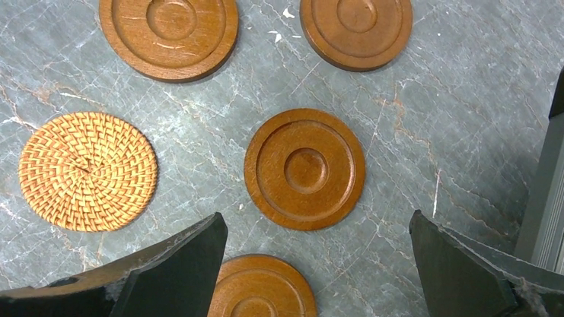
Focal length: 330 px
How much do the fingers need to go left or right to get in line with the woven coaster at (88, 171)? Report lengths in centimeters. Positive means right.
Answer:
-18.6
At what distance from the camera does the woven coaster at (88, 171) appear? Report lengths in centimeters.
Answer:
26.4
